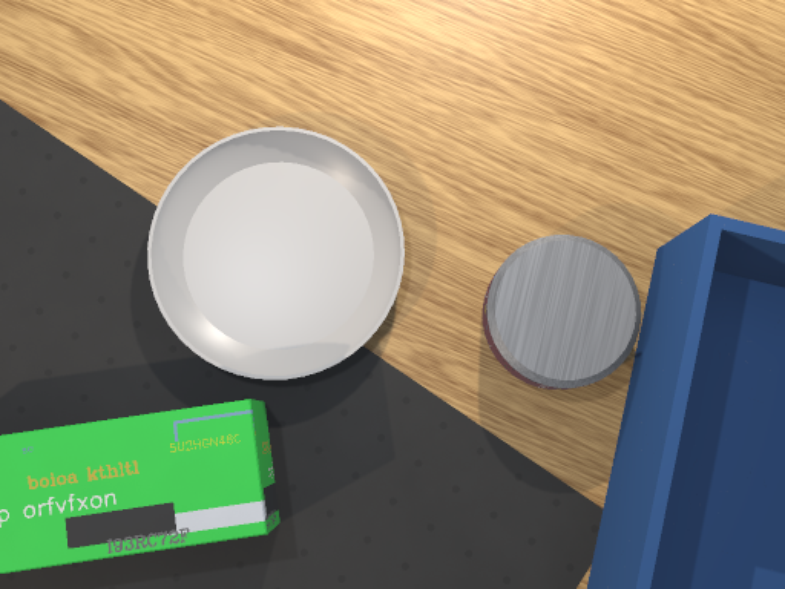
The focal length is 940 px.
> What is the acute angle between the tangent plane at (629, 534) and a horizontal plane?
90 deg
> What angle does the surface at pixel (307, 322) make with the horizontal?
0 deg
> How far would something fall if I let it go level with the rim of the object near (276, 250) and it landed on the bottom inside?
1.2 cm
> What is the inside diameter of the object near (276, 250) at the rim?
14.2 cm
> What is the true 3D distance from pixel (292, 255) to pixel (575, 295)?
16.4 cm
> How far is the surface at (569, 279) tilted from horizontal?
0 deg
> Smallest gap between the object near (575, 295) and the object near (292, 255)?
4.9 cm
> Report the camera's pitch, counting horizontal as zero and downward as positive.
82 deg
